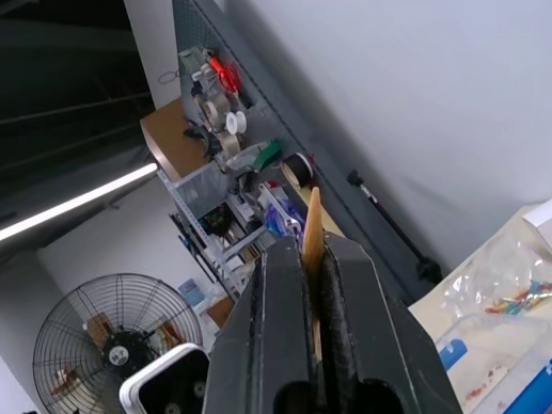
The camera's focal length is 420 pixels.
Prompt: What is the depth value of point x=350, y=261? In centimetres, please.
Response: 7.7 centimetres

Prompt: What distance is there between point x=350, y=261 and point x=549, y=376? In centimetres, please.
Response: 36.7 centimetres

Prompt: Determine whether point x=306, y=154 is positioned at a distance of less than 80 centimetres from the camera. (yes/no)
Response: no

